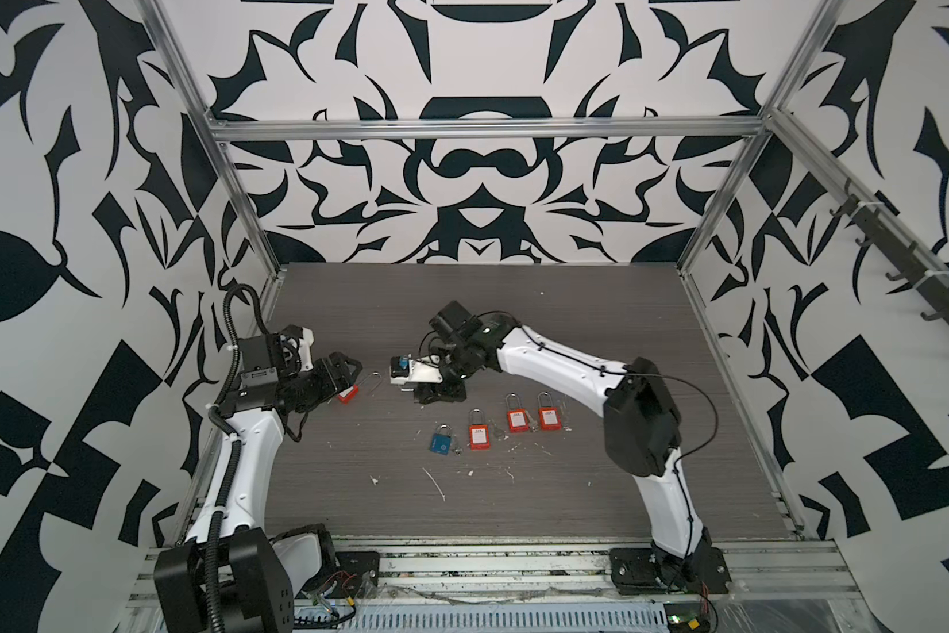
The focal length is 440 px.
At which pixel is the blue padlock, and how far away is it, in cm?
(440, 443), 89.8 cm
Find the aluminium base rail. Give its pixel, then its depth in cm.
(409, 572), 76.6 cm
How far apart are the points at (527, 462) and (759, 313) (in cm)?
63.4
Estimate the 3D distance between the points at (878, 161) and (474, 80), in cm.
71.9
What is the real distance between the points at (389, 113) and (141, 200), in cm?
50.6
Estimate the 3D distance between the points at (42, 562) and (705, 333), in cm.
135.4
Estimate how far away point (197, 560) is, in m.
0.423
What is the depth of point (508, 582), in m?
0.746
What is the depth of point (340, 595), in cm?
73.1
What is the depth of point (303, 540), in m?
0.624
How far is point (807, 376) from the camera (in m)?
0.847
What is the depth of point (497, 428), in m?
0.937
